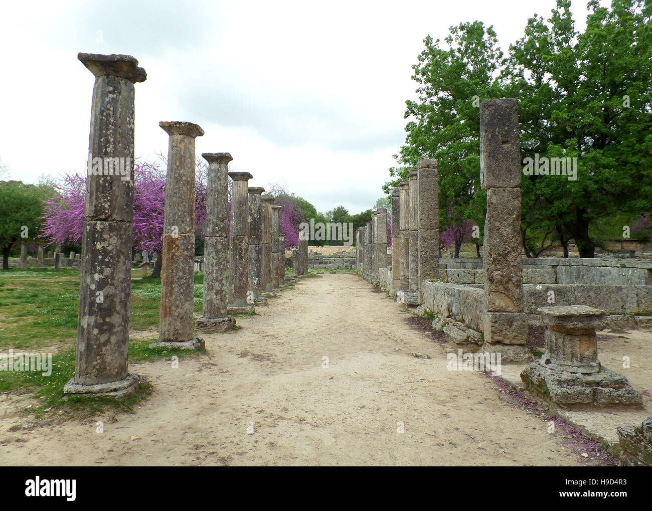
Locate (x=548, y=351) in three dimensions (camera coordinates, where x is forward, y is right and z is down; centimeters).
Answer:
(489, 280, 121)

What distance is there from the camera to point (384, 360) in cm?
643

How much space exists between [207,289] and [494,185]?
6222 mm

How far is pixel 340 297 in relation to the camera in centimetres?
1567

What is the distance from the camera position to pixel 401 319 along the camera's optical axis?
10.6m

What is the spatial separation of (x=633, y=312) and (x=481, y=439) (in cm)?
751

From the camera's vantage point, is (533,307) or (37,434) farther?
(533,307)

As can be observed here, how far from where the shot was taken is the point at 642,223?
98.5ft

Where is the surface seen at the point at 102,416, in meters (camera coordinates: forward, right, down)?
(3.97, -2.30, 1.66)

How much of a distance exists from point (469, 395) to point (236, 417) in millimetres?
2781

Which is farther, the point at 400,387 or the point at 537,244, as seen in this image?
the point at 537,244

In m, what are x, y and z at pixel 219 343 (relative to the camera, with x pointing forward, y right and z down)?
(7.68, -2.10, 1.75)

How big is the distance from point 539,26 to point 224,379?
2049 centimetres

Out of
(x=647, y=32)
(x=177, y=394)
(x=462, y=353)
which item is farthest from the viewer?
(x=647, y=32)

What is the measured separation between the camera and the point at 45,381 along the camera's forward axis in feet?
15.7

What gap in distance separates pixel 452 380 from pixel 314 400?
6.72 ft

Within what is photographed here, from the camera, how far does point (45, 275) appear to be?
22312 millimetres

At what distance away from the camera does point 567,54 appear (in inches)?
615

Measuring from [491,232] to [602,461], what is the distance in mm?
3876

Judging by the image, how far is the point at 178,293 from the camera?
683 cm

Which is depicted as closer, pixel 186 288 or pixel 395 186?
pixel 186 288

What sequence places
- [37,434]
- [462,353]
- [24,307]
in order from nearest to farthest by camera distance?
[37,434] < [462,353] < [24,307]
